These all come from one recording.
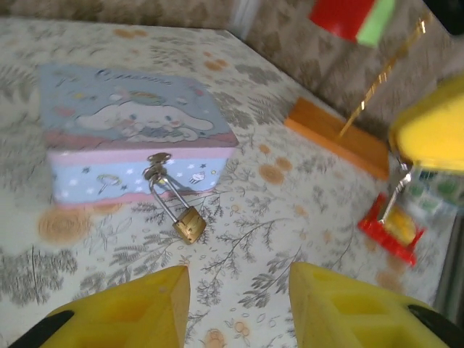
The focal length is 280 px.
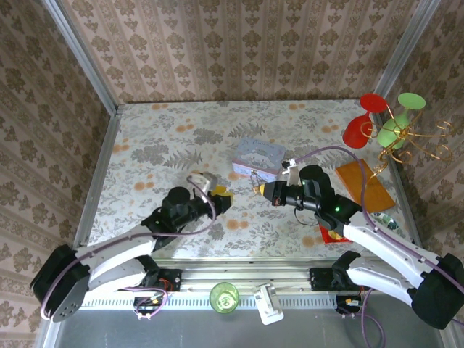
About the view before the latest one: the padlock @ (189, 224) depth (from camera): 0.272 m.
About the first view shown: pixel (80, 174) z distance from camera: 0.231 m.
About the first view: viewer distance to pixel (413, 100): 0.604 m.
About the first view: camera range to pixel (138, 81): 0.308 m.
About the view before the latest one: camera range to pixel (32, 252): 0.221 m.
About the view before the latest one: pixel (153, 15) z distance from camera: 0.627 m.
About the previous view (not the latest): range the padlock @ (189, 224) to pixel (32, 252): 0.128 m.
